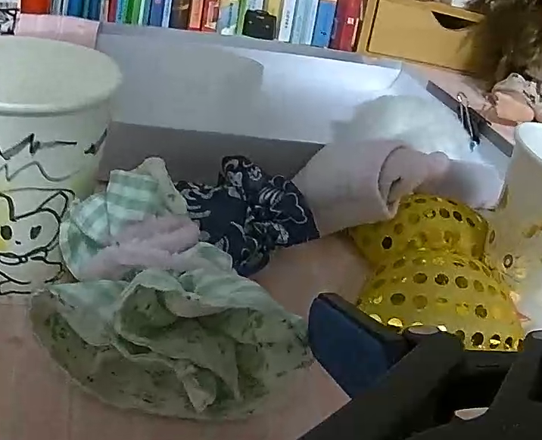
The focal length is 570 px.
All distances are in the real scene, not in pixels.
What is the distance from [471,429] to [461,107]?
1.378 feet

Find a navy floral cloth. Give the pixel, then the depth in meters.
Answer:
[253, 208], 0.252 meters

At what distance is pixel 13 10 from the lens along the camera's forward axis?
0.49 m

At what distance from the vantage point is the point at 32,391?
0.565 ft

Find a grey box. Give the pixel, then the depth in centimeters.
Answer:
(250, 110), 32.8 centimeters

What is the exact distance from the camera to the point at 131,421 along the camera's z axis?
17.5 centimetres

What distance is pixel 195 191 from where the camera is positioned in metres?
0.25

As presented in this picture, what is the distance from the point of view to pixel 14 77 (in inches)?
8.16

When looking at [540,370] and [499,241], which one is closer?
[540,370]

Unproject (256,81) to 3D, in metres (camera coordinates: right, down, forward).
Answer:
(-0.008, -0.083, 0.335)

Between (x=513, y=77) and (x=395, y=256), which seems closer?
(x=395, y=256)

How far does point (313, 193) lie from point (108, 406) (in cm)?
14.3

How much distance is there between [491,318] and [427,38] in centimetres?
54.6

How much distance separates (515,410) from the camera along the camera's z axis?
7.3 cm

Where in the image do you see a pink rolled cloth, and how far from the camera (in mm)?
(371, 178), 253 mm

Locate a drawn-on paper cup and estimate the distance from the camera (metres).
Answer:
[19,155], 0.165 metres

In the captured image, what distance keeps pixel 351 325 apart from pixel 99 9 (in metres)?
0.56

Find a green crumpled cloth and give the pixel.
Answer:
(174,344)

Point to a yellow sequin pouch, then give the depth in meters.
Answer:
[431, 283], 0.230 meters

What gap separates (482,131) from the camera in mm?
430

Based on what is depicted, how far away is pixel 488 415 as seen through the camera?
0.238 feet

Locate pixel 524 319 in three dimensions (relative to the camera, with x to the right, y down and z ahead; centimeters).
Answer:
(11.9, 4.7, 24.1)

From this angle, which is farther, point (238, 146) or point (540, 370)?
point (238, 146)
